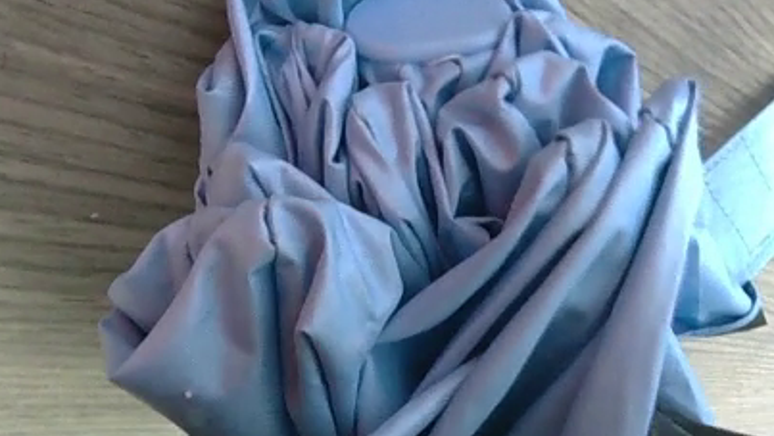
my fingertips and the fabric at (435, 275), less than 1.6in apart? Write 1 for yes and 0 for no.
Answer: 0
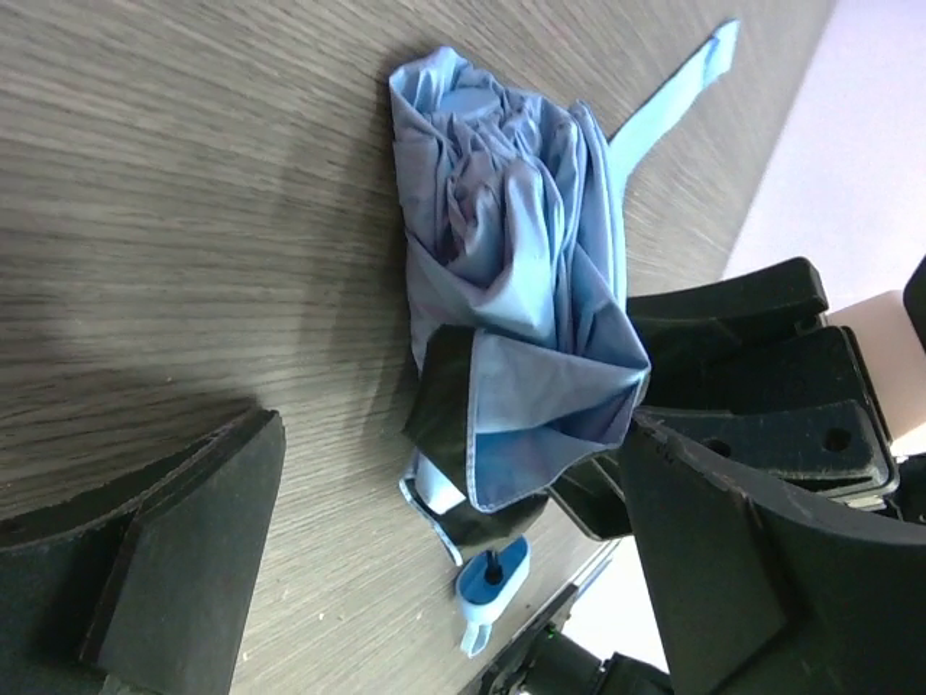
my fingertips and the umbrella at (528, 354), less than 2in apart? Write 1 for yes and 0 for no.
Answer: 1
